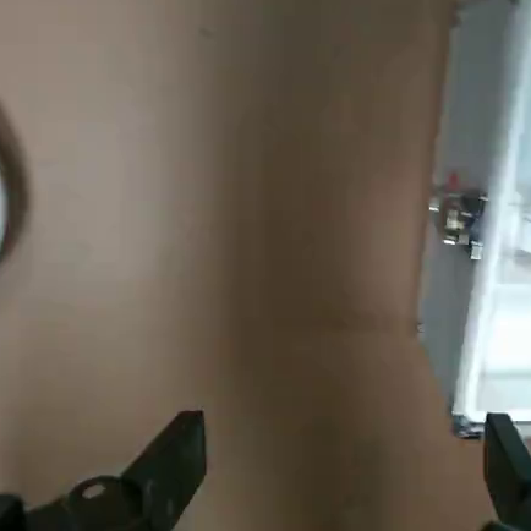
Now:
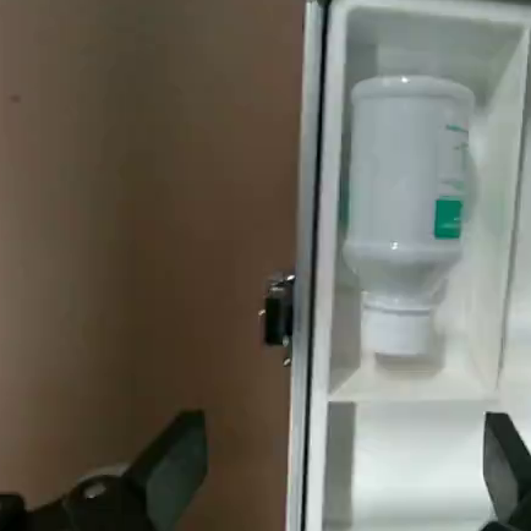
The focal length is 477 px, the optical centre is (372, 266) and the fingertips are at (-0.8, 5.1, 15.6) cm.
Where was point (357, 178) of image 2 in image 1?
out of view
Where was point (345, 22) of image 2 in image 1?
out of view
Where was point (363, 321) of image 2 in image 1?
[523, 229]
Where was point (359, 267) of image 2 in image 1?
[525, 190]
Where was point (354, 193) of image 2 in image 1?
[530, 135]
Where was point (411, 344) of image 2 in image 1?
out of view
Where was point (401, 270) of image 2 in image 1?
out of view
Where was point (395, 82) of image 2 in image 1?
out of view
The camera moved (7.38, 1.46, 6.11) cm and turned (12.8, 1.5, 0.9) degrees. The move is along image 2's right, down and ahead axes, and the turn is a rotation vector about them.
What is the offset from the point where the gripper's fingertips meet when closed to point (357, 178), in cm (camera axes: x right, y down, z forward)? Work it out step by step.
Same point in image 1: out of view, so can't triangulate
Estimated depth ≈ 16.6 cm
Right of the camera = (x − centre x) × depth / focal length = (357 − 372) × 16.6 / 477 = -0.5 cm
Down from the camera = (y − centre y) × depth / focal length = (178 − 266) × 16.6 / 477 = -3.1 cm
From the fingertips = (right, down, depth) − fingertips = (-0.5, -3.1, 16.6) − (-0.8, 5.1, 15.6) = (0.3, -8.2, 1.0) cm
Between the fingers? no
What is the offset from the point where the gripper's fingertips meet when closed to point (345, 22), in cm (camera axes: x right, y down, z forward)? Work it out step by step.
Same point in image 1: out of view, so can't triangulate
Estimated depth ≈ 15.7 cm
Right of the camera = (x − centre x) × depth / focal length = (345 − 372) × 15.7 / 477 = -0.9 cm
Down from the camera = (y − centre y) × depth / focal length = (22 − 266) × 15.7 / 477 = -8.0 cm
From the fingertips = (right, down, depth) − fingertips = (-0.9, -8.0, 15.7) − (-0.8, 5.1, 15.6) = (-0.1, -13.1, 0.1) cm
Between the fingers? no
